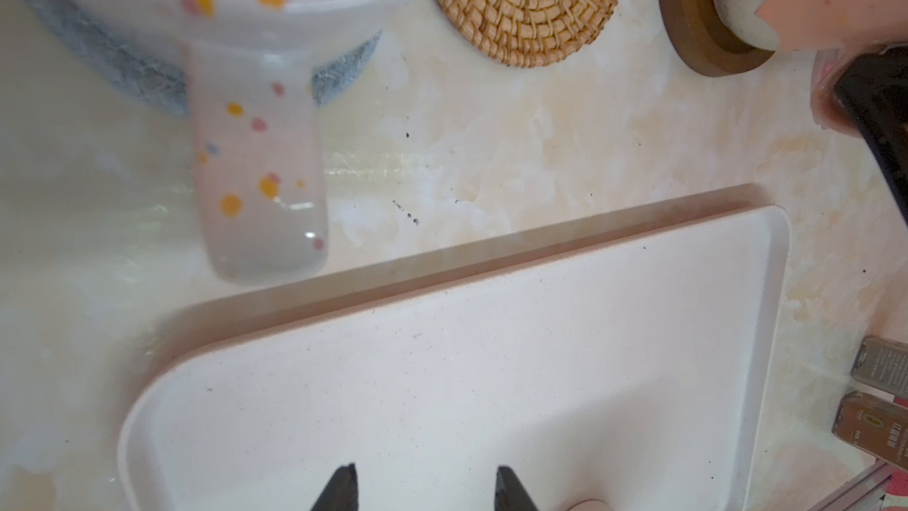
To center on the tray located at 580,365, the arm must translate right.
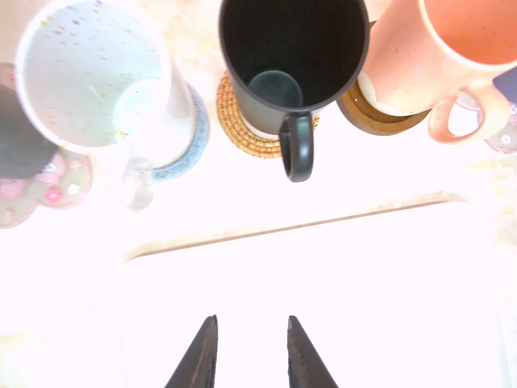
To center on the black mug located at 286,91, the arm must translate right.
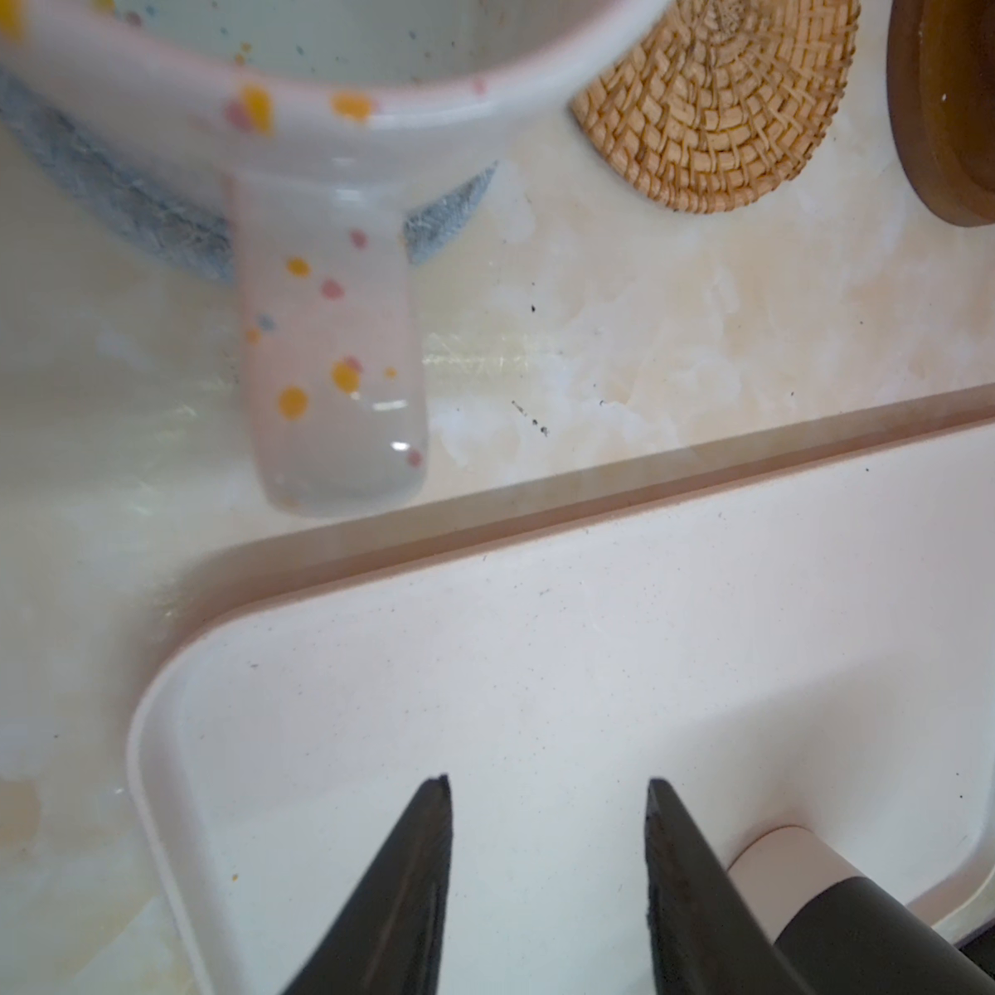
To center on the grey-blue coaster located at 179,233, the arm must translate left.
